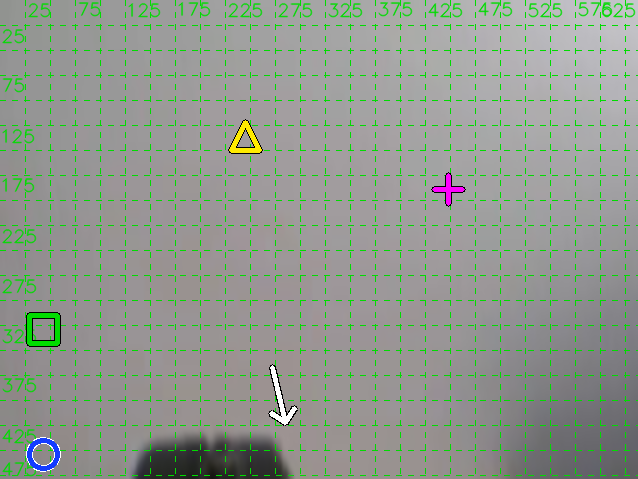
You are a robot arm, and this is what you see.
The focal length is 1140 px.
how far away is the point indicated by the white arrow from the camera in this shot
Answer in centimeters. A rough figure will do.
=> About 93 centimetres.
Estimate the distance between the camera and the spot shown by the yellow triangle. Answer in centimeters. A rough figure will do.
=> About 86 centimetres.
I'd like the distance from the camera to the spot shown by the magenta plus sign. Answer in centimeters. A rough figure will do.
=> About 103 centimetres.
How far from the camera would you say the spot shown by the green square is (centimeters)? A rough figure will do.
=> About 76 centimetres.
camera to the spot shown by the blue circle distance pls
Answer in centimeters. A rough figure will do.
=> About 77 centimetres.
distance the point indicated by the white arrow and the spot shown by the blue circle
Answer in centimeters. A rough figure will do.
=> About 23 centimetres.
